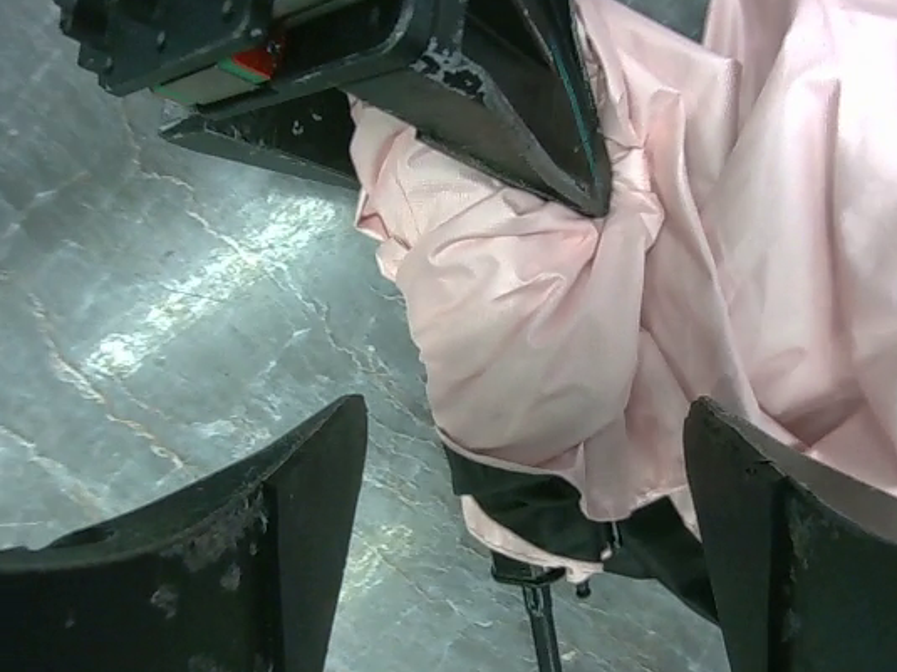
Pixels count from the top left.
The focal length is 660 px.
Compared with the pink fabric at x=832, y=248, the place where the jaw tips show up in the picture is lower.
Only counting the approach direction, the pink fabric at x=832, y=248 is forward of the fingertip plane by 3 cm.
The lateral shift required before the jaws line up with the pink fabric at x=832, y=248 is 7 cm right.
